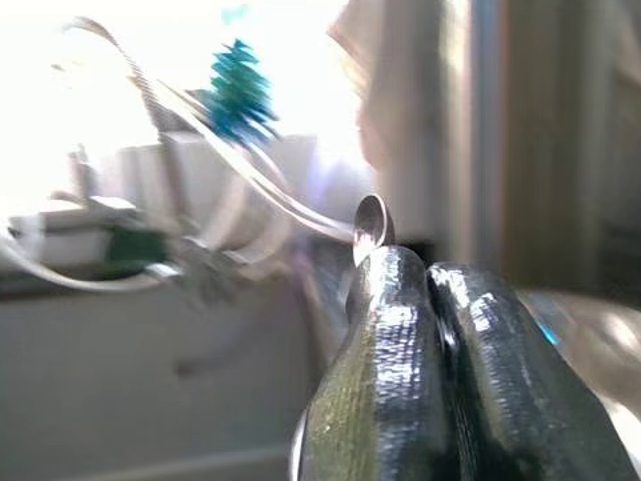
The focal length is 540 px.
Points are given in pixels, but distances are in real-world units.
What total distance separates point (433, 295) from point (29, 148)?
555mm

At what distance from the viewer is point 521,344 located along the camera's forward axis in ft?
0.212

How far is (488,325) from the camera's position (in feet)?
0.224

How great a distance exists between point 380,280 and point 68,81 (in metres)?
0.519

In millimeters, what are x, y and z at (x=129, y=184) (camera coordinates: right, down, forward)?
(-190, -56, 542)

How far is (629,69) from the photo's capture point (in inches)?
17.66

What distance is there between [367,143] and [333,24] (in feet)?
0.342

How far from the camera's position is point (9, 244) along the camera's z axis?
0.503m

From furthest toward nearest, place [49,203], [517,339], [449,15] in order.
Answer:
[49,203], [449,15], [517,339]

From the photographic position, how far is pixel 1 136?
53.0 cm

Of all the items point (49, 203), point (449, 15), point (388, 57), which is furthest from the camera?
point (49, 203)

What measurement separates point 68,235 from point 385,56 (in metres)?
0.352

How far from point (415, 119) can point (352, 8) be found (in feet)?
0.343

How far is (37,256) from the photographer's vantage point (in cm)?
51.8

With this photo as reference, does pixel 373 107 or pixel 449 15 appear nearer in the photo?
pixel 449 15

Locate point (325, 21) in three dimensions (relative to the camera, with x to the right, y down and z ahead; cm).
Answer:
(0.5, -18.7, 45.7)

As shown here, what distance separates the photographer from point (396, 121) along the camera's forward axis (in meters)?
0.446

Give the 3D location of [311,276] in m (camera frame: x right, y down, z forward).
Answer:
(-0.008, 0.033, 0.484)

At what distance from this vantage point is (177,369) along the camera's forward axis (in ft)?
1.814

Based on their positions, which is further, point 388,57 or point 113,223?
point 113,223

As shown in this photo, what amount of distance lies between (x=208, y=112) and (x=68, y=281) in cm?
21.7

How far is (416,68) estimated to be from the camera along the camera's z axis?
43.6 centimetres

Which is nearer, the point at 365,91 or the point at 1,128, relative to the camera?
the point at 365,91
